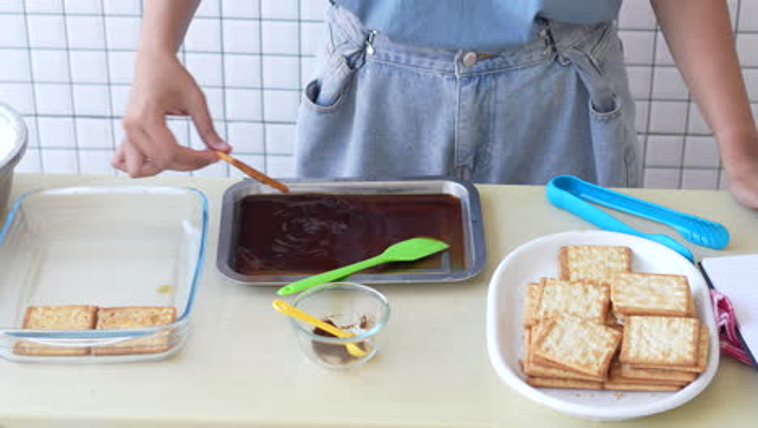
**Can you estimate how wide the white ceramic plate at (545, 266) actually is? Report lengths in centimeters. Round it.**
21 centimeters

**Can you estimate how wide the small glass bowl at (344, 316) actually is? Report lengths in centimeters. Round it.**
9 centimeters

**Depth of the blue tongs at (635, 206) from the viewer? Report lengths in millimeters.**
1461 millimeters

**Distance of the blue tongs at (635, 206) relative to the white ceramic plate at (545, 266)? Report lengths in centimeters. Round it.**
15 centimeters

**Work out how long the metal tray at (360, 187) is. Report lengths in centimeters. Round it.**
26 centimeters

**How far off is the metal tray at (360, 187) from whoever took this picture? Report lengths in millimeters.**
1477 millimeters

